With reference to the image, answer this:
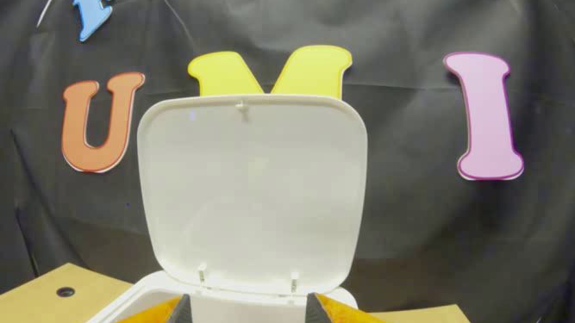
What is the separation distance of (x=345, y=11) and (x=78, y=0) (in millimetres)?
930

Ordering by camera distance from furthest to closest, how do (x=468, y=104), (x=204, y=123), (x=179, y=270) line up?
(x=468, y=104)
(x=179, y=270)
(x=204, y=123)

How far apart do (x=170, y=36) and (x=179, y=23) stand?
0.147 ft

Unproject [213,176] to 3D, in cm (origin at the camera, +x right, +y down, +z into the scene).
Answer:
(-5.8, 1.3, 21.1)

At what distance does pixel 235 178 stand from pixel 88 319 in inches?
23.34

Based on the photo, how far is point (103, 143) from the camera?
595mm

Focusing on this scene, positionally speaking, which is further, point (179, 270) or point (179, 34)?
point (179, 34)

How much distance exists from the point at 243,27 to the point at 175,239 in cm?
52.3

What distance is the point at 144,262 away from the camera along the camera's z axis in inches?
23.36

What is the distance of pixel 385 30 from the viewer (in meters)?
0.50

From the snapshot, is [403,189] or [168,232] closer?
[168,232]

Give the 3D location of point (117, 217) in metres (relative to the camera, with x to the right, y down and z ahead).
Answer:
(-0.428, 0.159, 0.590)

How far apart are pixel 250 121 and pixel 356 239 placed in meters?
0.13

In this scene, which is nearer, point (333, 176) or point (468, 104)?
point (333, 176)

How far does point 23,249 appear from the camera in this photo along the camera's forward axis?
620 mm

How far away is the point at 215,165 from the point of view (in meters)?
0.21

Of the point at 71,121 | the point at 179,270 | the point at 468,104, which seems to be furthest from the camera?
the point at 71,121

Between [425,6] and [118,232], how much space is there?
98.6cm

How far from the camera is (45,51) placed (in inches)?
23.97

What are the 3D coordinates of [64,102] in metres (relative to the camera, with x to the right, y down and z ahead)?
(-0.664, -0.222, 0.614)

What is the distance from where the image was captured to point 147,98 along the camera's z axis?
1.906ft

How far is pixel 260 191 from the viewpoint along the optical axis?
0.692 ft

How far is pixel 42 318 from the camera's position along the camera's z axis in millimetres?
336
